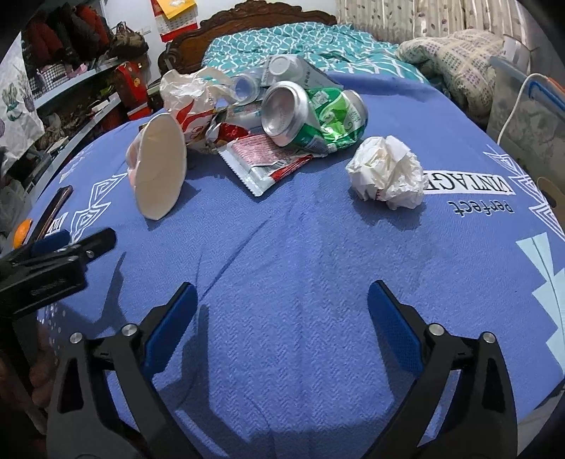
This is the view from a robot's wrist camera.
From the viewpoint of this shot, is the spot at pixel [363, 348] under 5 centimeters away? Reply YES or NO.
NO
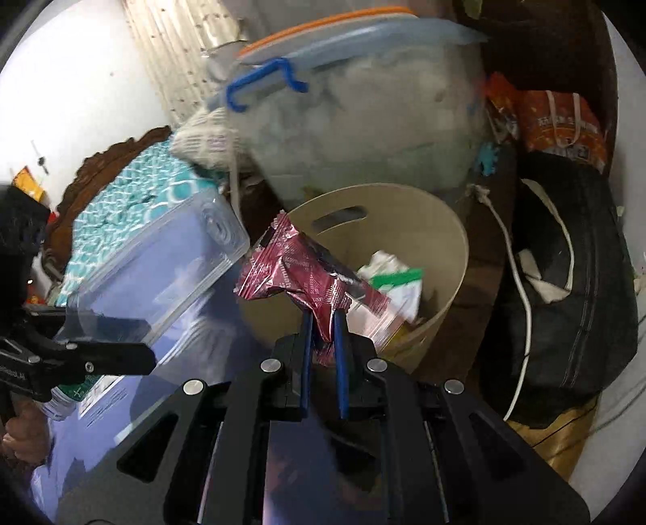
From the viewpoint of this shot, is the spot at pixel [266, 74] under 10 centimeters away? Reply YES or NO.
NO
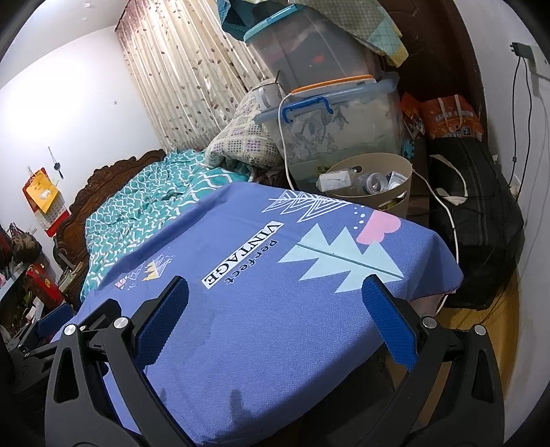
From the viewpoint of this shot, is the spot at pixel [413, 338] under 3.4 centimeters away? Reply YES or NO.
NO
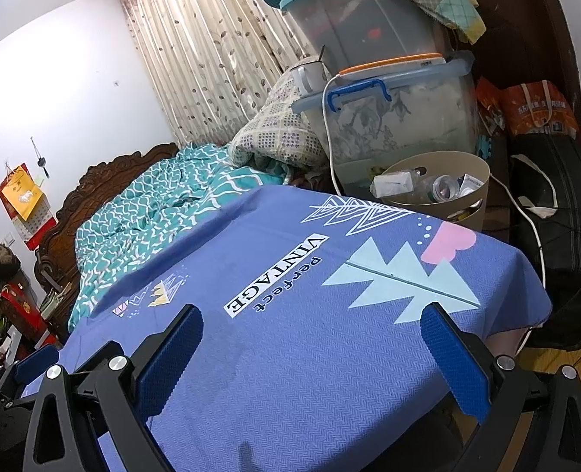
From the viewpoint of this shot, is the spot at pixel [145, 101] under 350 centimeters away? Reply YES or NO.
YES
